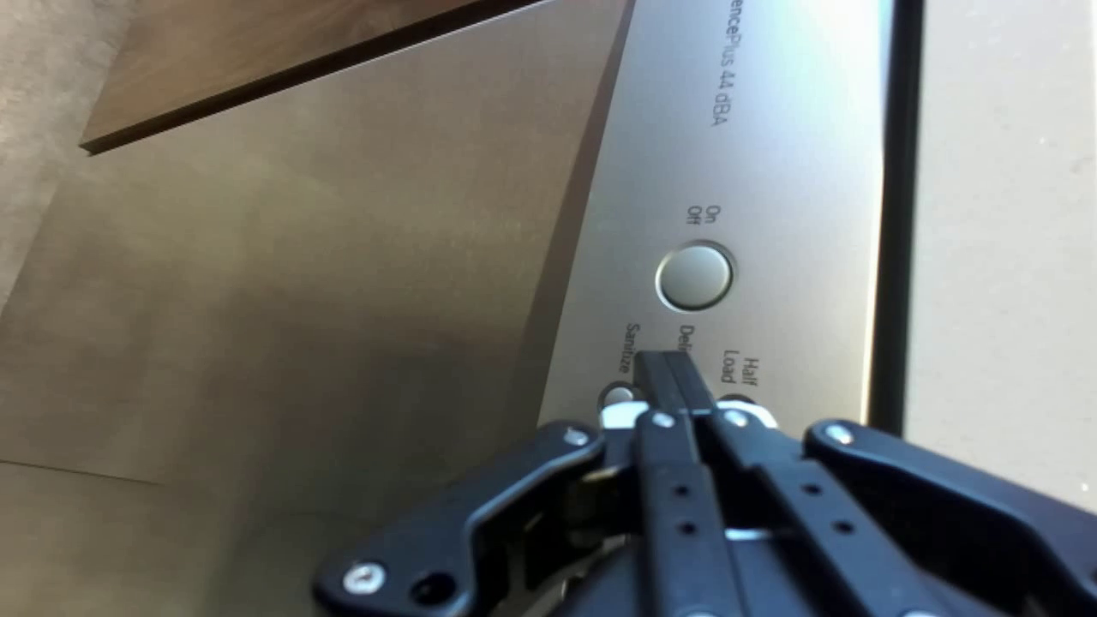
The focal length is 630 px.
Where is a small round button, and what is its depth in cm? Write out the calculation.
Location: (695, 275)
Endpoints: (658, 277), (731, 277)
Size in the image = 731 - 658 = 73 px
True size ≈ 2.3 cm
Depth = focal length × true size / size in the image = 630 × 2.3 / 73 = 19.8 cm
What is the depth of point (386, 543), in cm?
9.2
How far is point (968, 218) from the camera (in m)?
0.16
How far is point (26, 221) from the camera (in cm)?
58.5
